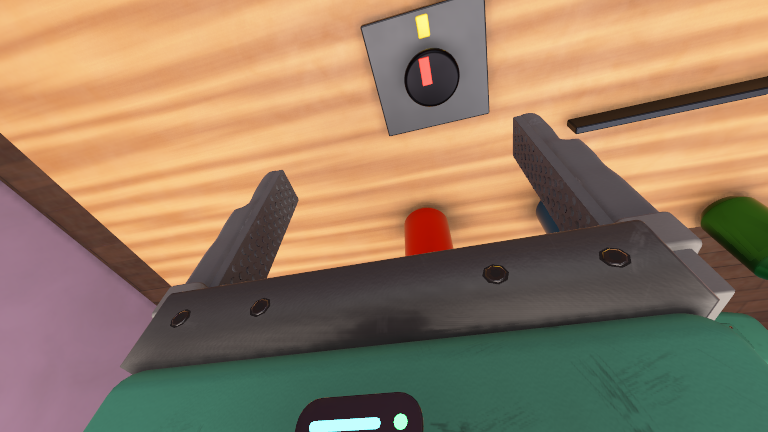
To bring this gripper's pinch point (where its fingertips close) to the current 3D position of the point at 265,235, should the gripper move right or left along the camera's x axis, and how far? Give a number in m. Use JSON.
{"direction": "left", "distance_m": 0.055}

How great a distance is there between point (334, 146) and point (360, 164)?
4.2 cm

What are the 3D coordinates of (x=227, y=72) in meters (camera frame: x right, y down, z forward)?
(-0.175, -0.160, 0.340)

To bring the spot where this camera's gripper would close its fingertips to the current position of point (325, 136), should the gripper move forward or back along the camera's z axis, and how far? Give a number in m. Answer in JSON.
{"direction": "forward", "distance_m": 0.236}

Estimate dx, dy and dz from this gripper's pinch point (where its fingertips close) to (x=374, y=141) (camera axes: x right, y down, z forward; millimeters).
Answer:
(-17, -69, 238)

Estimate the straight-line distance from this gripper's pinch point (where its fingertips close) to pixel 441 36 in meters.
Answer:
0.22

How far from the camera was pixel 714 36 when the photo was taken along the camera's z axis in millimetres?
306

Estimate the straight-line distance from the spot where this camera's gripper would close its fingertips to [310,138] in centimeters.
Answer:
26.8

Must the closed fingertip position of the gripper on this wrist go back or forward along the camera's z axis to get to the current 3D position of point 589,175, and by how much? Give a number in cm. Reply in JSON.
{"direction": "back", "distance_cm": 5.9}

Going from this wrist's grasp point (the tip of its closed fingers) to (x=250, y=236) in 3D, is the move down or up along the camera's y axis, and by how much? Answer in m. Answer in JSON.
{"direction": "down", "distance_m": 0.034}

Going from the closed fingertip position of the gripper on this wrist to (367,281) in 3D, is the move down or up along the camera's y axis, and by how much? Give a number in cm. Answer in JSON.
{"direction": "down", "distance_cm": 4.0}

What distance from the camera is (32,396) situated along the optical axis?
1.38m

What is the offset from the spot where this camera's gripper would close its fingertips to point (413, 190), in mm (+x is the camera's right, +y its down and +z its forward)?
(37, -10, 285)

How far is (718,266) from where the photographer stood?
5.392ft

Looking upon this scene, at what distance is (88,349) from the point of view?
1.62 metres

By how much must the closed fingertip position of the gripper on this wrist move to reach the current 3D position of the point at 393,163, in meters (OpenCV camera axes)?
(0.007, -0.044, 0.258)

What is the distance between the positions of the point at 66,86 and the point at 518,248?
518mm

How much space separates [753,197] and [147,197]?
872 millimetres

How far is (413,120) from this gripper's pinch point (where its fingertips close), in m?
0.23

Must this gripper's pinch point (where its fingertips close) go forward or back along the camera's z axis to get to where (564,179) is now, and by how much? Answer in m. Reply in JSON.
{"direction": "back", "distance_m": 0.056}
